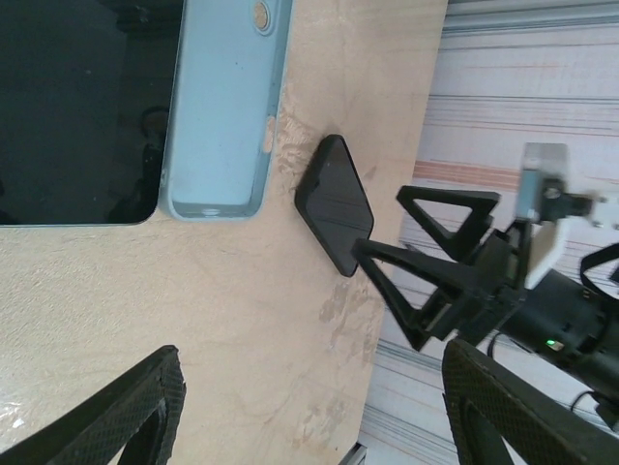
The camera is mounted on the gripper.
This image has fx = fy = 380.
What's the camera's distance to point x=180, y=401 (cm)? ~8.9cm
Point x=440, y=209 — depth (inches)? ~23.3in
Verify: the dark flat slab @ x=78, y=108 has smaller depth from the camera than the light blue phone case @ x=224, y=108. yes
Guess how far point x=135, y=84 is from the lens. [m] ~0.152m
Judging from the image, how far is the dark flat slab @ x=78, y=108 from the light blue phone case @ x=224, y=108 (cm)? ~8.1cm
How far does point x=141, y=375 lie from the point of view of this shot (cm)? ~7.5cm
